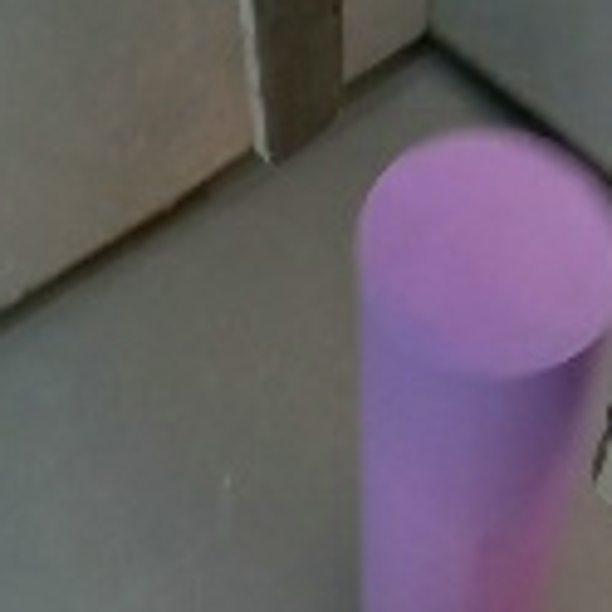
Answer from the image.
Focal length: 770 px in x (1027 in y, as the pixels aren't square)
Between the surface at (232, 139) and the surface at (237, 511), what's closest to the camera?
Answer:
The surface at (237, 511).
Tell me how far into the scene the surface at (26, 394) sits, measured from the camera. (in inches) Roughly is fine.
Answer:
10 inches.
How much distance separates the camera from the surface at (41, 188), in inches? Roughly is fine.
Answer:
11 inches.
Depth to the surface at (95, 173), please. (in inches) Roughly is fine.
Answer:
11 inches.
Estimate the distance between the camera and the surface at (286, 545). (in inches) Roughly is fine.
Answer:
9 inches.
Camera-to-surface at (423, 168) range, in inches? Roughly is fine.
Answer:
6 inches.
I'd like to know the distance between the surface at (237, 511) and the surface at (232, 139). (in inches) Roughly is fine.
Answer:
5 inches.
